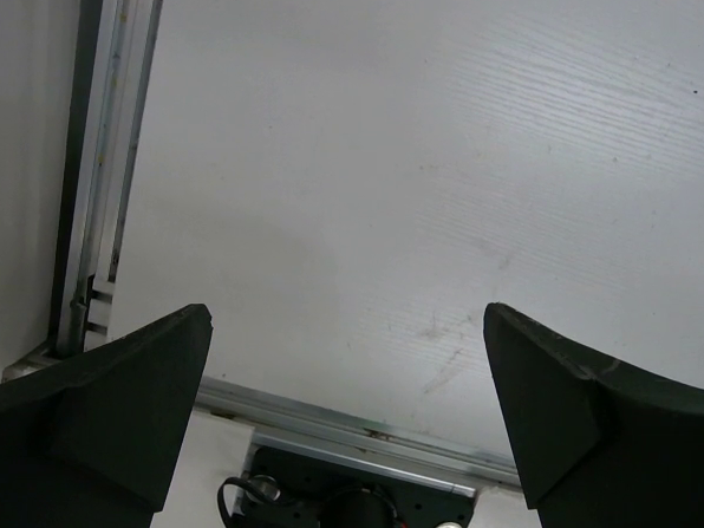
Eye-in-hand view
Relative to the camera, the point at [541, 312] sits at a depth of 36 cm.
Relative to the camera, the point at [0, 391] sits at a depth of 8 cm.
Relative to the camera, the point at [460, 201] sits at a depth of 33 cm.
